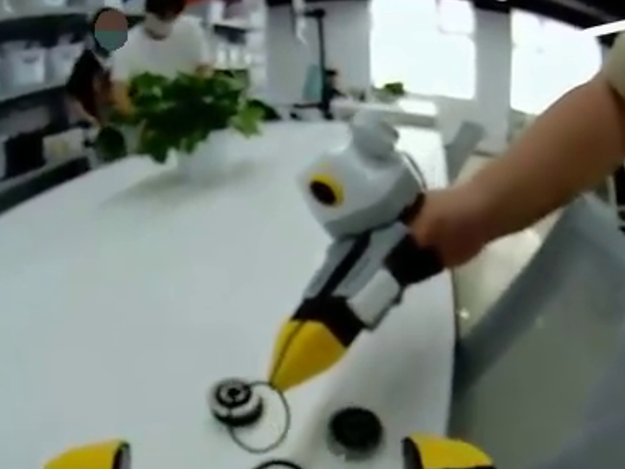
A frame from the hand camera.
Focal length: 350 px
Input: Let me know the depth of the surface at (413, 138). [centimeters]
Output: Looks like 149.3 cm.
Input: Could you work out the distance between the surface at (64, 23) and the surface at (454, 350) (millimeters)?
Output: Somewhere around 2847 mm.
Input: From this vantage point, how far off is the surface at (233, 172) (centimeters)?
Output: 92.0 cm.
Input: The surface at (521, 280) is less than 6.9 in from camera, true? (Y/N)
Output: N.
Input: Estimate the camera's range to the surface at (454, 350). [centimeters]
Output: That's 33.7 cm.
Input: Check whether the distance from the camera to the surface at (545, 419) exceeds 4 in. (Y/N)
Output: Y.
